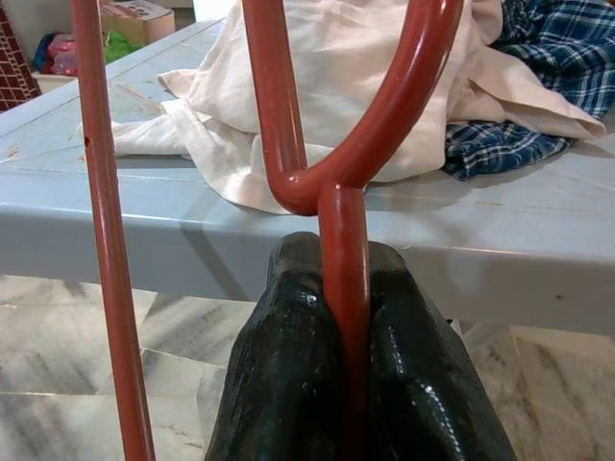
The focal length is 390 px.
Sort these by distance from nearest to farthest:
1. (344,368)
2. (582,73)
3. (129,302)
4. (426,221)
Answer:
(344,368) → (129,302) → (426,221) → (582,73)

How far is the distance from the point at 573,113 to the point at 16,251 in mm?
301

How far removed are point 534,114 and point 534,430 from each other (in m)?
0.877

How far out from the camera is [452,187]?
18.9 centimetres

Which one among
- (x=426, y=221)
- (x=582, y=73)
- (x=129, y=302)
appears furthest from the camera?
(x=582, y=73)

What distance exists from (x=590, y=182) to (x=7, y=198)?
0.933 feet

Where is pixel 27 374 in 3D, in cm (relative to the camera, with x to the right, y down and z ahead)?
(-68.9, 34.9, 93.6)

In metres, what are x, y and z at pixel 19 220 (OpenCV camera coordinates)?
(-0.134, -0.005, 0.177)

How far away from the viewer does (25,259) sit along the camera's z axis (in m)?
0.190

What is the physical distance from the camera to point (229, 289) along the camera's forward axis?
0.182m

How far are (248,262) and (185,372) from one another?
0.884 meters

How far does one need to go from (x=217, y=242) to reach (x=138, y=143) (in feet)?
0.262

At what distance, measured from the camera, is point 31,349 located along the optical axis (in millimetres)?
991

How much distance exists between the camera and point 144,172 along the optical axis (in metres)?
0.194

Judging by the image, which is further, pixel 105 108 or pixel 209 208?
pixel 209 208

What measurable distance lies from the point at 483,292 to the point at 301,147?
12.9 centimetres

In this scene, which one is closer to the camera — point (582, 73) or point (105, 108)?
point (105, 108)

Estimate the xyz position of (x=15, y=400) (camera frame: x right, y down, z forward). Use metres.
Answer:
(-0.678, 0.390, 0.887)

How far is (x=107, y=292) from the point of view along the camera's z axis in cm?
13.3

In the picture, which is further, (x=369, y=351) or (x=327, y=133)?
(x=327, y=133)

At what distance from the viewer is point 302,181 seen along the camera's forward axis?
70 mm

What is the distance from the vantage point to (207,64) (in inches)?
9.00

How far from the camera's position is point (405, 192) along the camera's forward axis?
18.5 centimetres
